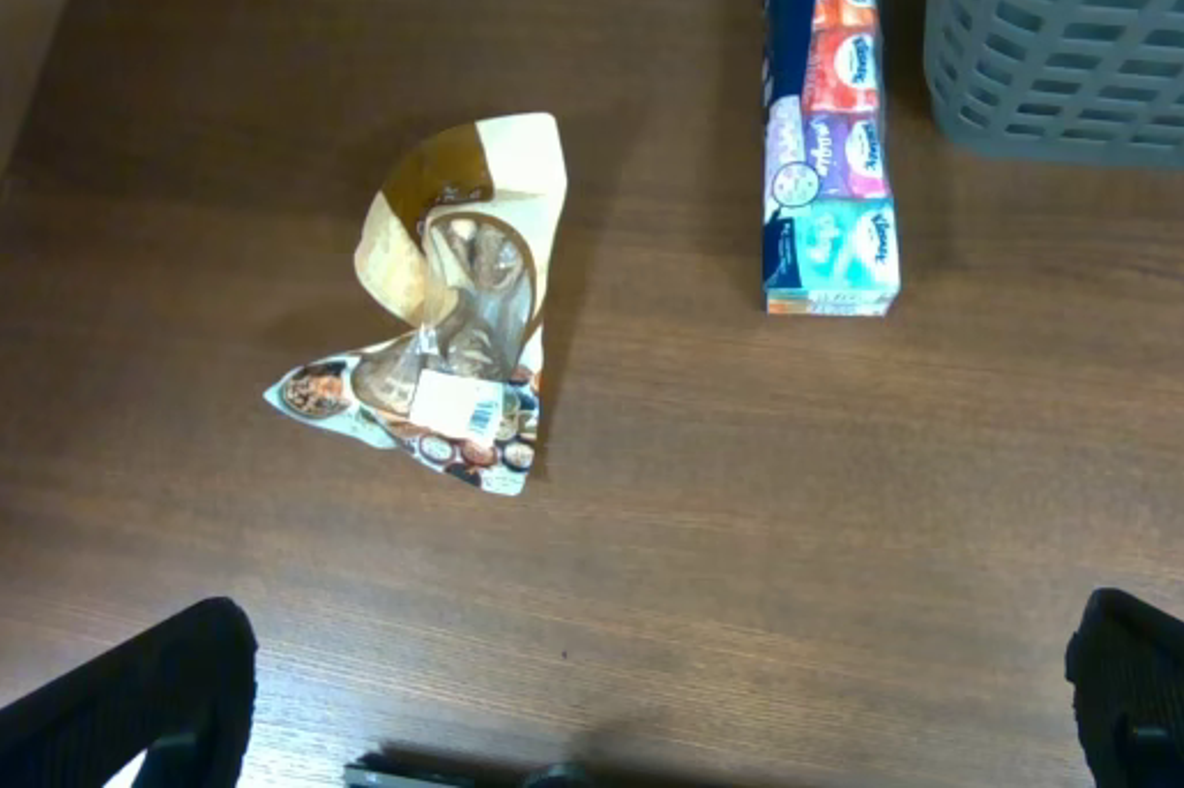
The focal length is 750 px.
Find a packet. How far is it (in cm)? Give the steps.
Location: (431, 395)
Edges: (391, 447), (516, 115)
Apparent size = √((516 − 391)² + (447 − 115)²) = 355 px
Physical size ≈ 20.0 cm
Distance from the camera = focal length × physical size ÷ apparent size = 750 × 20.0 ÷ 355 = 42.3 cm
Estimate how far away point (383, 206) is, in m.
0.405
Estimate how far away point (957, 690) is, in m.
0.398
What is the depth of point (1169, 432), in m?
0.420
